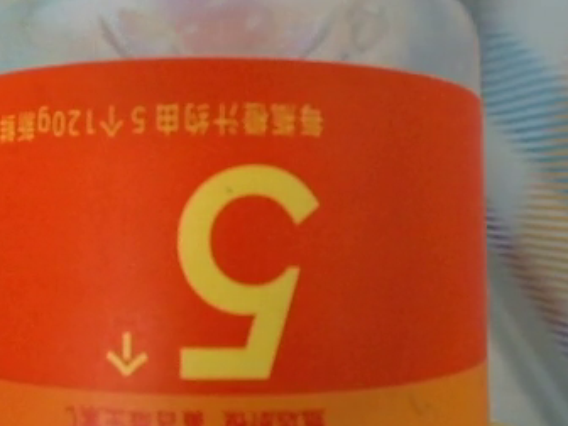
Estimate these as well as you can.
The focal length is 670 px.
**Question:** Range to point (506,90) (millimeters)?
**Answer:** around 585 millimeters

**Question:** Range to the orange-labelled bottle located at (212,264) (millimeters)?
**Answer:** around 54 millimeters

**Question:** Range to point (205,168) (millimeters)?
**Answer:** around 54 millimeters

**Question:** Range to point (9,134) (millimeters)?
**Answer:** around 56 millimeters

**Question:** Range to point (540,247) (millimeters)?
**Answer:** around 605 millimeters

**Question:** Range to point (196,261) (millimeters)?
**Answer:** around 53 millimeters

